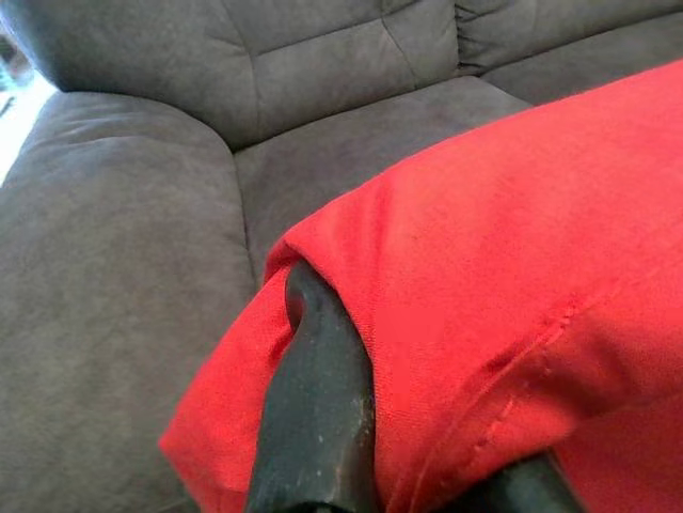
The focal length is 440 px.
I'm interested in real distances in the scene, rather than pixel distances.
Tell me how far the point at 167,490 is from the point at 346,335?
0.298 meters

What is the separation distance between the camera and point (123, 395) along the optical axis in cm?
29.3

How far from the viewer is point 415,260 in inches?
2.58

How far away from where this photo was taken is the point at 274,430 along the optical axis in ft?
0.182

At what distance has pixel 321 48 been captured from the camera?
2.191 ft

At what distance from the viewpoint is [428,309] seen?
0.060m

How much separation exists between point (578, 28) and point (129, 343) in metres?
0.884

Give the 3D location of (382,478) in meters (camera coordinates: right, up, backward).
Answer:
(0.005, -0.028, -0.055)

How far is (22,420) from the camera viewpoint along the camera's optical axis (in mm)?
275

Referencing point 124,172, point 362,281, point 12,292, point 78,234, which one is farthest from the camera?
point 124,172

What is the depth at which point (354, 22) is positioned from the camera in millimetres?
673

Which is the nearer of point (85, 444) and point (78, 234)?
point (85, 444)

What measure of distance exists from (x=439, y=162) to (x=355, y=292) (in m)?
0.030

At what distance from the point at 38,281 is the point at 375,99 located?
0.554 meters

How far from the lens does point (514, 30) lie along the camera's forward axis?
29.99 inches

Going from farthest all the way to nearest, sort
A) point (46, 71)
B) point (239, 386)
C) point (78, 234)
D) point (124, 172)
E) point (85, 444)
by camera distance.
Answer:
point (46, 71), point (124, 172), point (78, 234), point (85, 444), point (239, 386)

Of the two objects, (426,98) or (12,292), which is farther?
(426,98)

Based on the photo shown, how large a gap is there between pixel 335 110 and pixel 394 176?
2.175 ft

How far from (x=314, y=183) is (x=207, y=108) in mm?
219

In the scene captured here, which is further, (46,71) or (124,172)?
(46,71)

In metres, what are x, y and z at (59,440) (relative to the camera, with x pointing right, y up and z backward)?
(-0.181, -0.118, -0.274)

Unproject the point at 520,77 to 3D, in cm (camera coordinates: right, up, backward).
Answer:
(30.1, 30.4, -73.9)

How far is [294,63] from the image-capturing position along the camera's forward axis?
0.663 metres
